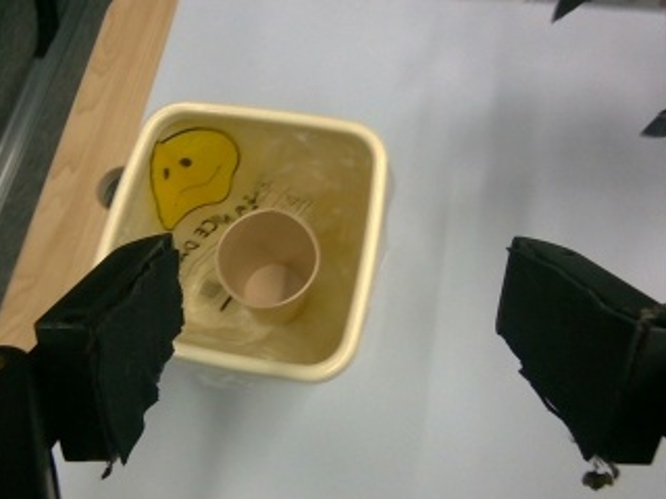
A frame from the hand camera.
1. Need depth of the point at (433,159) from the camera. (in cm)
43 centimetres
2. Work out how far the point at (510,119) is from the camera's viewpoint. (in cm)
44 centimetres
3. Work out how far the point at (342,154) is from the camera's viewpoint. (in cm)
30 centimetres
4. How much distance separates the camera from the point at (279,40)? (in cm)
47 centimetres
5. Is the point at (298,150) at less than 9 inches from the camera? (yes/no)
No
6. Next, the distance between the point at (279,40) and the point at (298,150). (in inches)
9 inches
